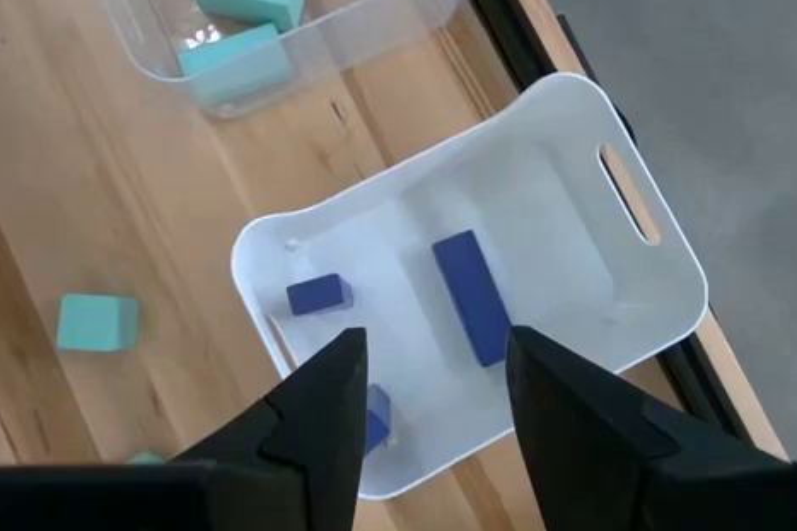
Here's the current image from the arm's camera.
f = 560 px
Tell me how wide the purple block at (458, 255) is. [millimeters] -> That'd be about 24 millimeters.
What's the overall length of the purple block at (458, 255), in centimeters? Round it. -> Best guess, 7 centimeters.
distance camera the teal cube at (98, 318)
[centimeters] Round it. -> It's about 29 centimeters away.
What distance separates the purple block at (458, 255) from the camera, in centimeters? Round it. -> The camera is 32 centimeters from the purple block at (458, 255).
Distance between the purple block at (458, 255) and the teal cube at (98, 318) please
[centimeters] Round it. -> My estimate is 20 centimeters.
